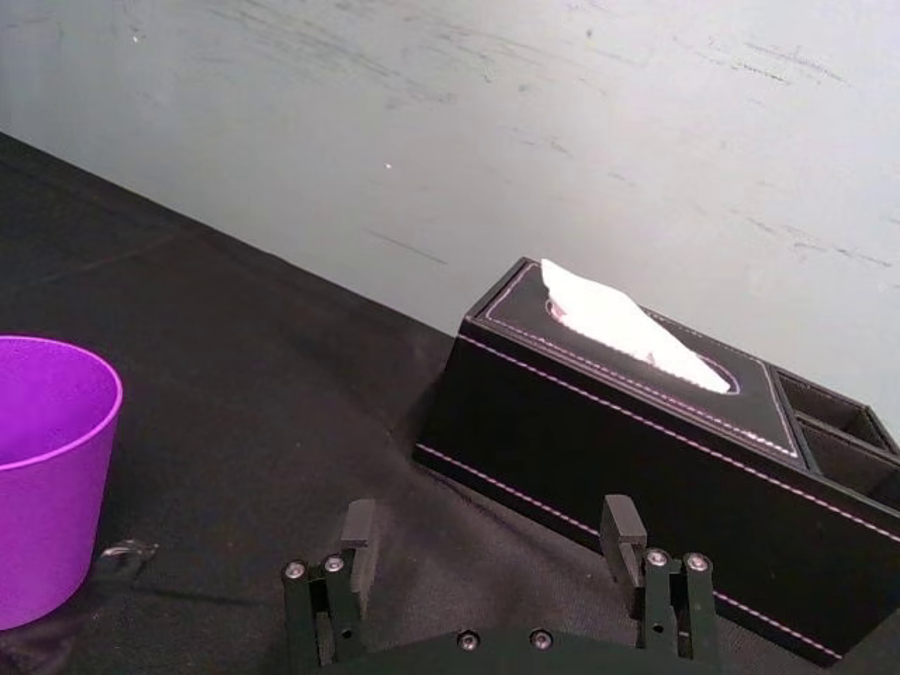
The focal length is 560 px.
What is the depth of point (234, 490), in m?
0.258
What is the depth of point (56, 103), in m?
0.828
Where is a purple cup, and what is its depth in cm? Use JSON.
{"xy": [61, 393], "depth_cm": 19.8}
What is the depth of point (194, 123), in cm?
75.8
